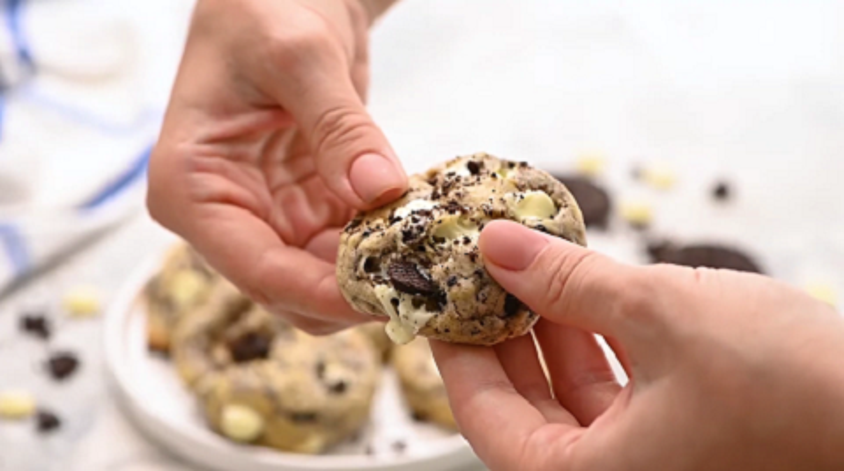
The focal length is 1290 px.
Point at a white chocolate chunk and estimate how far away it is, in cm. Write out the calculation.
Location: (531, 206)
Edge pixels: (505, 199), (556, 210)
Apparent size = sqrt((556 - 505)^2 + (210 - 199)^2) = 52 px
Physical size: about 1.5 cm
Depth = focal length * physical size / apparent size = 1290 * 1.5 / 52 = 37.2 cm
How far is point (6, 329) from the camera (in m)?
0.57
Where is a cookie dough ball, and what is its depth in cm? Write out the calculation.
Location: (445, 252)
Edge pixels: (356, 308), (561, 183)
Apparent size = sqrt((561 - 356)^2 + (308 - 183)^2) = 240 px
Physical size: about 6.7 cm
Depth = focal length * physical size / apparent size = 1290 * 6.7 / 240 = 36.0 cm
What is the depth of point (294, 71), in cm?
39.2
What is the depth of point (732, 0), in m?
0.80
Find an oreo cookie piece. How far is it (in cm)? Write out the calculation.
Location: (702, 257)
Edge pixels: (647, 250), (758, 264)
Apparent size = sqrt((758 - 647)^2 + (264 - 250)^2) = 112 px
Physical size: about 5.1 cm
Depth = focal length * physical size / apparent size = 1290 * 5.1 / 112 = 58.7 cm
